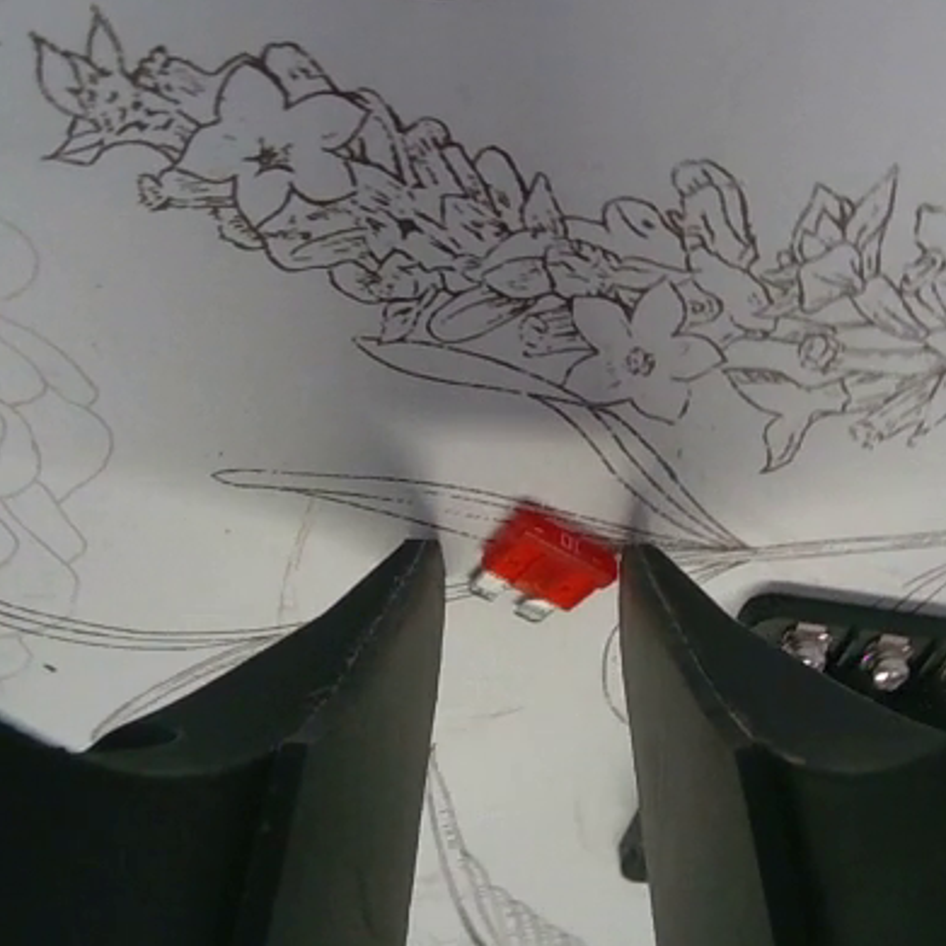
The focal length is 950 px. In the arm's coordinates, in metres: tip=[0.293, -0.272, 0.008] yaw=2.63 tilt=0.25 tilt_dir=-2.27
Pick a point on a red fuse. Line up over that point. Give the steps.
Red fuse: pixel (538, 557)
Going straight down, the gripper lands at: (496, 560)
Gap right in the image ≈ 0.007 m
Gap up in the image ≈ 0.002 m
Image right, in the arm's axes = (cos(yaw), sin(yaw)) = (cos(2.63), sin(2.63)) = (-0.872, 0.490)
Image up, in the arm's axes = (-sin(yaw), cos(yaw)) = (-0.490, -0.872)
Move = gap right × image right + gap up × image up = 0.007 × (-0.872, 0.490) + 0.002 × (-0.490, -0.872) = (-0.007, 0.002) m
New position = tip + move = (0.293, -0.272) + (-0.007, 0.002) = (0.286, -0.270) m
Length of the move = √((-0.007)² + 0.002²) = 0.007 m
Lined up to begin with (within 0.02 m)? 0.007 < 0.02, so yes
